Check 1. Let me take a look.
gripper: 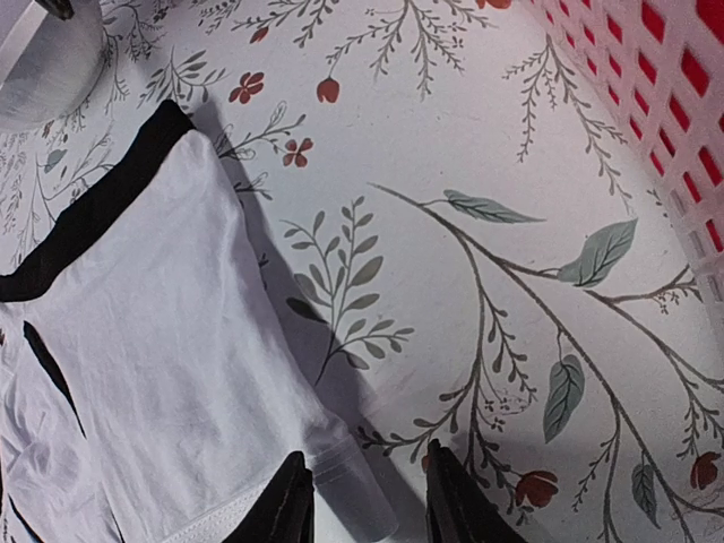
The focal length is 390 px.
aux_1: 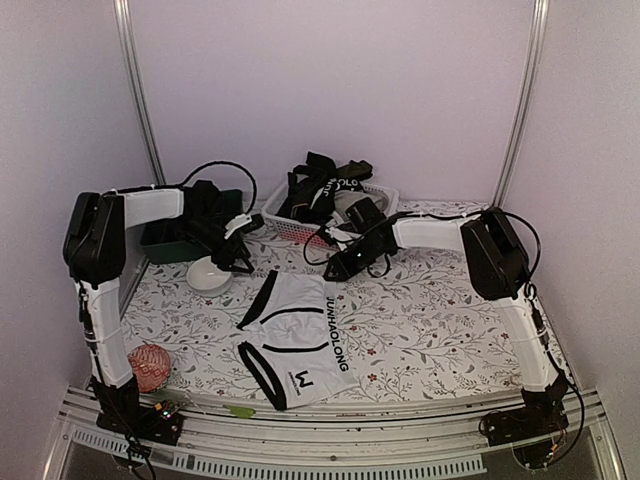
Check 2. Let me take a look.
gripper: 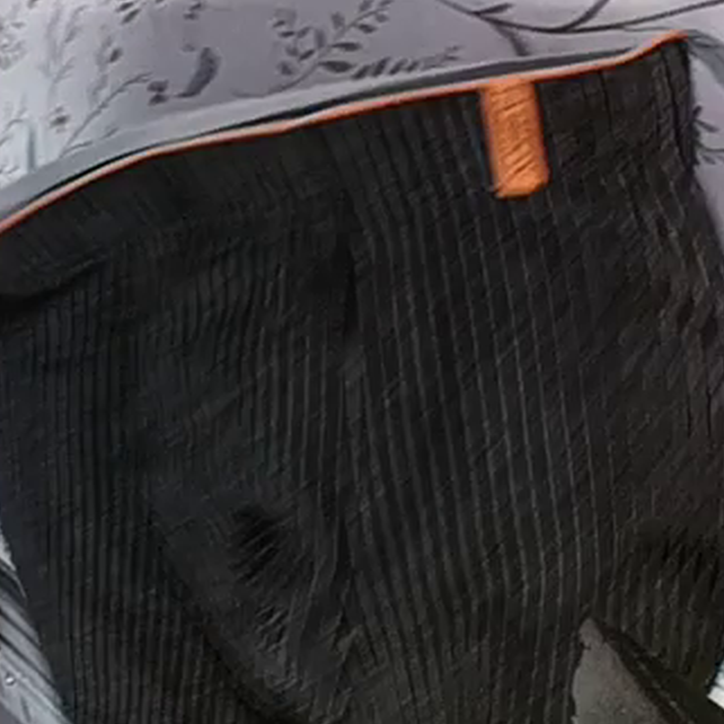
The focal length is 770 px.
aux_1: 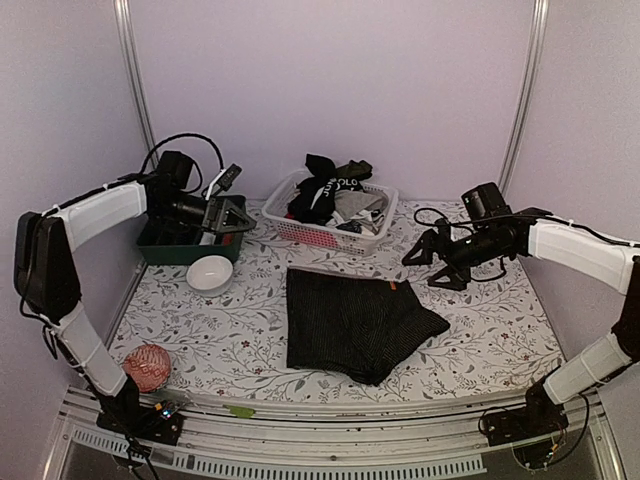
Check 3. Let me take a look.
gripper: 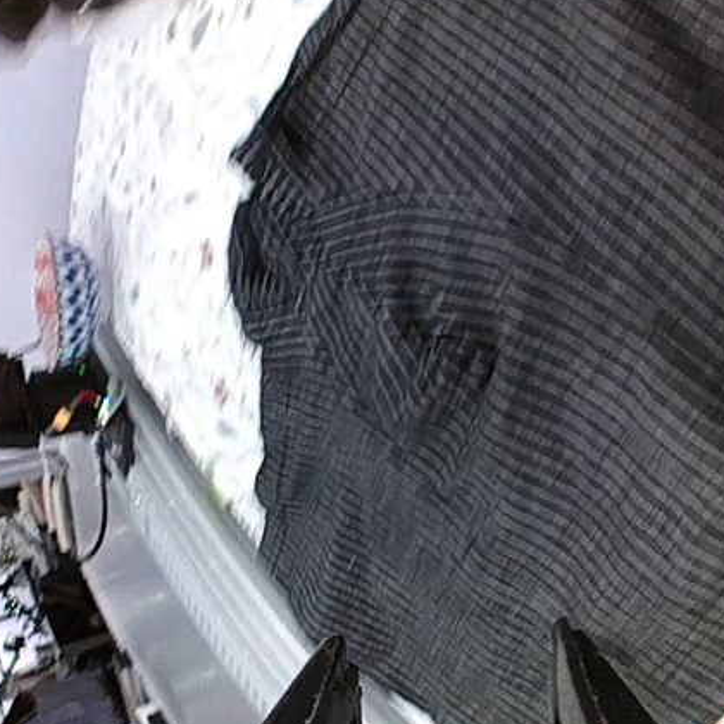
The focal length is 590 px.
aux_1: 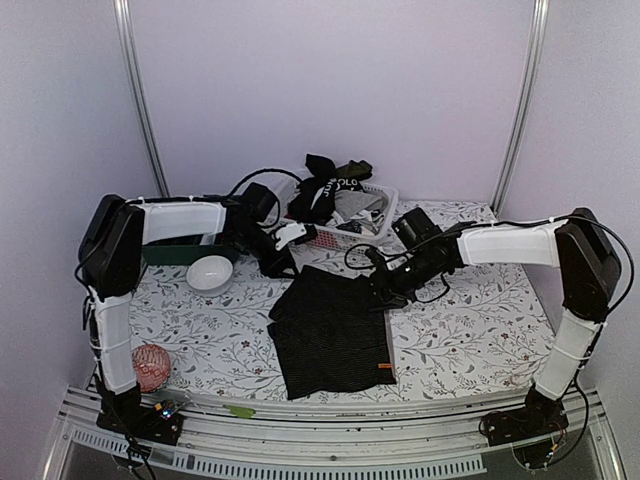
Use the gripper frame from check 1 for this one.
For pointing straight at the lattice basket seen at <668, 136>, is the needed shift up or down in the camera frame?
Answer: Up.
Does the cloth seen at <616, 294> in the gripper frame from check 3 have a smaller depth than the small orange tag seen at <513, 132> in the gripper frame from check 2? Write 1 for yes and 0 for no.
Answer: 1
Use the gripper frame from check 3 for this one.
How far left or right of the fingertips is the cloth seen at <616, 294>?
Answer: 0.04 m to the right.
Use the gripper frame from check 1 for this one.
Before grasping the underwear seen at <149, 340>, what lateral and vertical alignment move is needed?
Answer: 0.09 m to the left; 0.00 m up.
